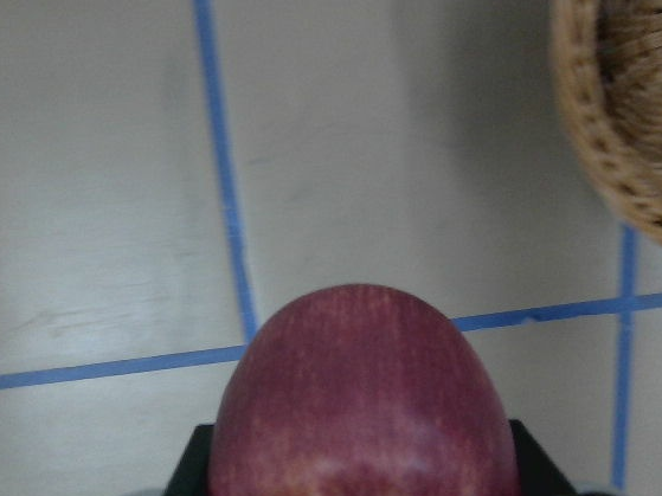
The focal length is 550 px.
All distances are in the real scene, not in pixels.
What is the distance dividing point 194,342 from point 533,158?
0.235m

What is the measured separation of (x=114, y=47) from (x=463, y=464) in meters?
0.280

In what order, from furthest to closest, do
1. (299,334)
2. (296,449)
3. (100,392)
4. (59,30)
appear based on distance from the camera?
(100,392) > (59,30) > (299,334) > (296,449)

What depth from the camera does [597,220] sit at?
0.335 m

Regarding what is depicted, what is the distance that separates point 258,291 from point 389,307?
20.6 centimetres

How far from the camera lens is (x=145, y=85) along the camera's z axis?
304 millimetres

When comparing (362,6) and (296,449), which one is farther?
(362,6)

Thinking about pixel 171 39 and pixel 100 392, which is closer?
pixel 171 39

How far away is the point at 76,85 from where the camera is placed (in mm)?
302

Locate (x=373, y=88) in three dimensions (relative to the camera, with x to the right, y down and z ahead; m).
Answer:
(0.024, -0.090, 0.309)

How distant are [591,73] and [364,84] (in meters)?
0.116

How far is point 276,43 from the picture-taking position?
301 millimetres

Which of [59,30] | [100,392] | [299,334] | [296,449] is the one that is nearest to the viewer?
[296,449]

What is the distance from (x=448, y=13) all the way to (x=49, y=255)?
27.1 centimetres

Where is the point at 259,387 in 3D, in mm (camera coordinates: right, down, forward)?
(-17, 33, 130)

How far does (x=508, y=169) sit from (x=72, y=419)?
1.051 feet

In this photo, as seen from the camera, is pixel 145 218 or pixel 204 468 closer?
pixel 204 468

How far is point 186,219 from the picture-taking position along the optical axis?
32.5cm

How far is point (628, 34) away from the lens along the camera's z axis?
0.990ft

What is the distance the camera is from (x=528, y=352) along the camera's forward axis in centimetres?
35.8

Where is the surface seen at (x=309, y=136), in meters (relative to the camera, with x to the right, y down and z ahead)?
(-0.012, -0.064, 0.315)

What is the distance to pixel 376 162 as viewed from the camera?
321mm

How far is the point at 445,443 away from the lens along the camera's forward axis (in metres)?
0.117
